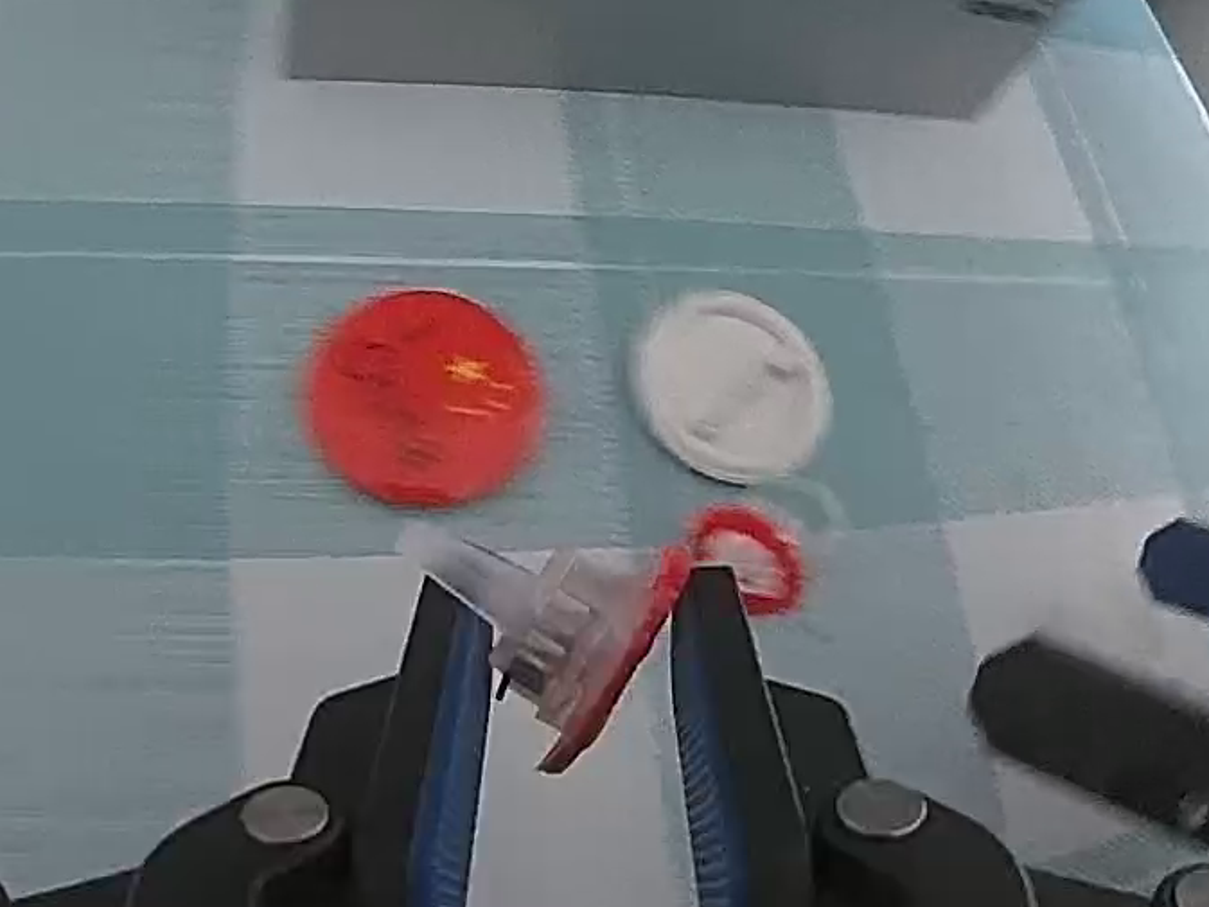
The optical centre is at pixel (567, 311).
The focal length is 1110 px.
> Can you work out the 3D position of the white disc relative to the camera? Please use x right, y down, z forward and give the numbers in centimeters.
(3.2, 0.8, 22.5)
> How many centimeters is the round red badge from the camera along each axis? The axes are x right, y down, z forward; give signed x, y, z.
(-2.8, 1.0, 19.9)
